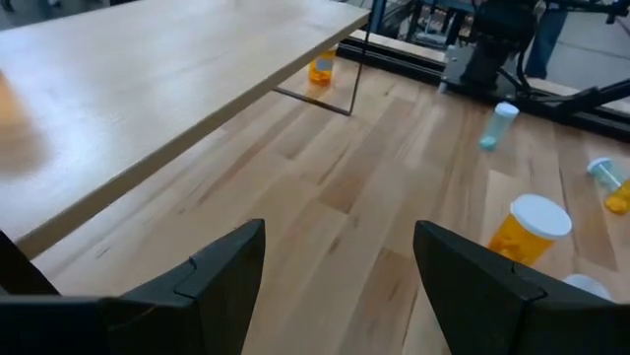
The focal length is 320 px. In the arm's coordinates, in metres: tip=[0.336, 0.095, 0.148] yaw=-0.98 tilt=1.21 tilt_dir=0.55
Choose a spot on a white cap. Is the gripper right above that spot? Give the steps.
White cap: at (541, 216)
Where the gripper would land: below the picture
Gap right in the picture ~ 0.189 m
Gap up in the picture ~ 0.111 m
Picture right, in the arm's axes = (cos(yaw), sin(yaw)) = (cos(-0.98), sin(-0.98)) = (0.557, -0.830)
Picture up, in the arm's axes = (-sin(yaw), cos(yaw)) = (0.830, 0.557)
Move = gap right * picture right + gap up * picture up = 0.189 * (0.557, -0.830) + 0.111 * (0.830, 0.557) = (0.197, -0.095) m
New position = tip + move = (0.336, 0.095) + (0.197, -0.095) = (0.533, 0.000) m
Length of the move = sqrt(0.197**2 + (-0.095)**2) = 0.219 m
Lined up (within 0.02 m)? 0.219 >= 0.02, so no
